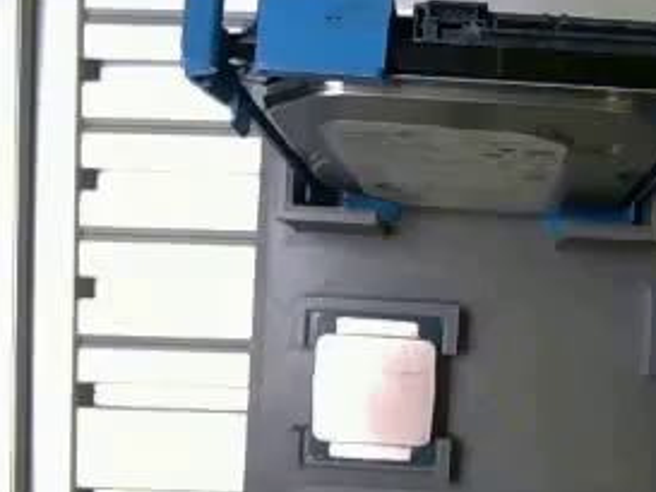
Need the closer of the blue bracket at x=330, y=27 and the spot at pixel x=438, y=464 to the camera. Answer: blue bracket at x=330, y=27
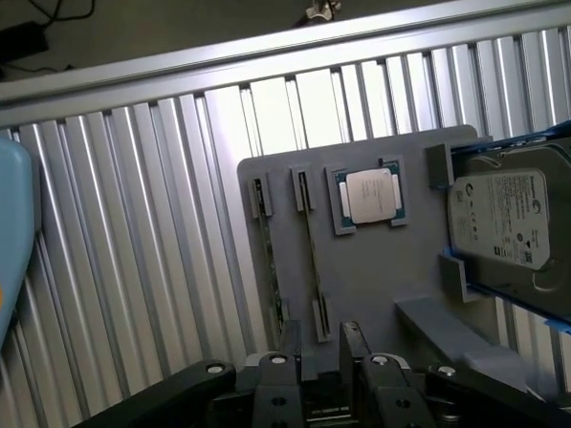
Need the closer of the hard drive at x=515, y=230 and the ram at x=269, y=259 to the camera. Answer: hard drive
